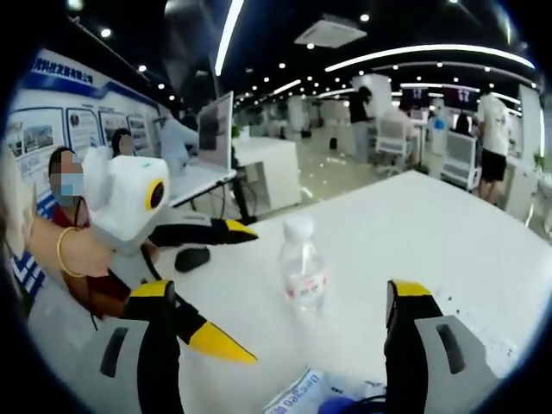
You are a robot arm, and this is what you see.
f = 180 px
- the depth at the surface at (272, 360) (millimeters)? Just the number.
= 186
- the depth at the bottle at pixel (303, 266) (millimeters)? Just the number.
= 196
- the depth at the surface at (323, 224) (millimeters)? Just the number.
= 478
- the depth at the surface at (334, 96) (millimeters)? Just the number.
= 3834
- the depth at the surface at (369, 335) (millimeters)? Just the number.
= 193
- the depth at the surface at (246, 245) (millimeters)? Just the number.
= 444
